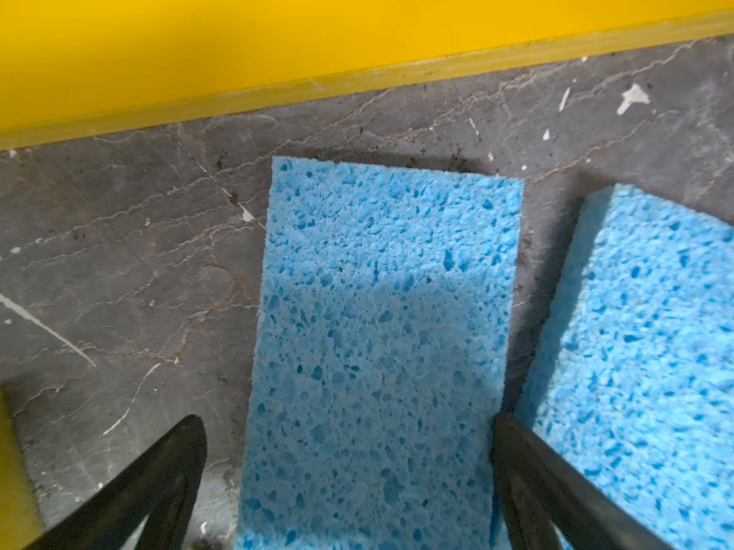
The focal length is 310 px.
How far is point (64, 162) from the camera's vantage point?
0.106m

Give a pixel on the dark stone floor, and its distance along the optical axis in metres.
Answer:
[98, 266], 0.108 metres

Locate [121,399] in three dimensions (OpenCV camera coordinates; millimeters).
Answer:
(-91, 43, 109)

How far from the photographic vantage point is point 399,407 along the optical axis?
96 millimetres

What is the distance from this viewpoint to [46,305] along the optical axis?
0.353 ft

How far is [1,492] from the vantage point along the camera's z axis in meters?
0.101

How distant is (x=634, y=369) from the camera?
97 mm

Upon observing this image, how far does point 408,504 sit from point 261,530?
0.152 ft

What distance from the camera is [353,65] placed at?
0.318 feet

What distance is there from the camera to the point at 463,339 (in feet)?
0.314

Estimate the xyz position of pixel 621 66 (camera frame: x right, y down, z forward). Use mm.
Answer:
(87, -67, 109)

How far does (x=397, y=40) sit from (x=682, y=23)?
0.089 meters

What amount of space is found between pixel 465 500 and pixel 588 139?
0.385 ft

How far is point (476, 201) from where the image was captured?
3.72 inches

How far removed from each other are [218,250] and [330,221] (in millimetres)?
46

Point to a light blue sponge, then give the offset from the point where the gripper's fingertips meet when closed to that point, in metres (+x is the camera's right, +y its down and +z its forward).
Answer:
(383, 334), offset (0.012, -0.030, 0.000)
